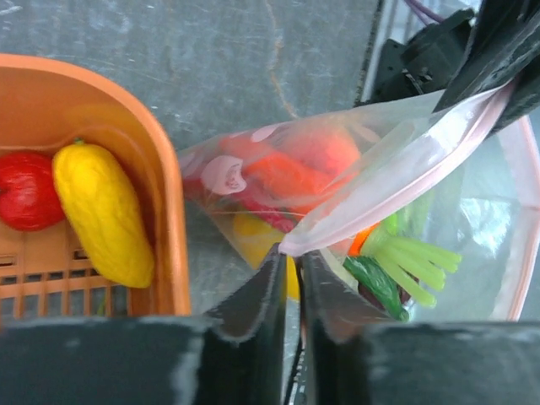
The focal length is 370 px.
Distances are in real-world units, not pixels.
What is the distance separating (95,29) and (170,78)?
88 millimetres

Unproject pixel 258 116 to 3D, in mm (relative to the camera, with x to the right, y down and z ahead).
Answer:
(-12, -99, 424)

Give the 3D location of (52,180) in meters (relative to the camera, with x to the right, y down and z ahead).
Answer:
(-0.159, -0.016, 0.280)

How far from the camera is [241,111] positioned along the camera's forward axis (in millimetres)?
419

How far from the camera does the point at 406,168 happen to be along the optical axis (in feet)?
0.368

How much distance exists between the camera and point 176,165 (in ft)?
0.708

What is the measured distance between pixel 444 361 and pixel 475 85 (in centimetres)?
10.7

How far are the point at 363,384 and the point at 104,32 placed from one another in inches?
17.79

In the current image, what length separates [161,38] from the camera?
41.3 cm

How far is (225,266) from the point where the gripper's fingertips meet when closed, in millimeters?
238

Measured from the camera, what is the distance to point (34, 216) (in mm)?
275

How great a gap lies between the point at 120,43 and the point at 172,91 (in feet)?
0.239

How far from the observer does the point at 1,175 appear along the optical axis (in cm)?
26.9

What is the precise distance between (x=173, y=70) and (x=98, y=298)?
0.804 ft

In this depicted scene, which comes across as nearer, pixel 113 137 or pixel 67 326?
pixel 67 326

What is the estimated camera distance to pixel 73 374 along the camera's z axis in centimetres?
3.3

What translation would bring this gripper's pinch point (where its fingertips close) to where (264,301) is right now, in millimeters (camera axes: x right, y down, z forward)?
(-11, 4, -62)

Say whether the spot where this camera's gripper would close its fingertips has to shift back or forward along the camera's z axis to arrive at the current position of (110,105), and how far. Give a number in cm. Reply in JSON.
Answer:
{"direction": "forward", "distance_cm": 7.4}

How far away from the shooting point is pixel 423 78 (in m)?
0.373

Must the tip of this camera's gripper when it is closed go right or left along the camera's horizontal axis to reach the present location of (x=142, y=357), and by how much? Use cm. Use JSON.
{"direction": "left", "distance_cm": 2.1}

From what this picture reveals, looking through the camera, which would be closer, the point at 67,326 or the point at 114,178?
the point at 67,326

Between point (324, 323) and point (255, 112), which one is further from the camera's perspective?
point (255, 112)

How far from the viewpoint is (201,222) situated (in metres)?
0.378

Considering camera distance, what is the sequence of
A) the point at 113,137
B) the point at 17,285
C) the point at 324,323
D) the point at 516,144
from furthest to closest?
1. the point at 17,285
2. the point at 113,137
3. the point at 516,144
4. the point at 324,323

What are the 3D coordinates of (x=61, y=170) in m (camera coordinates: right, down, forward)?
(-0.147, -0.023, 0.269)

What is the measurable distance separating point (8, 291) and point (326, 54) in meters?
0.421

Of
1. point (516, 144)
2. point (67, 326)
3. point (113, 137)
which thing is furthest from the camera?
point (113, 137)
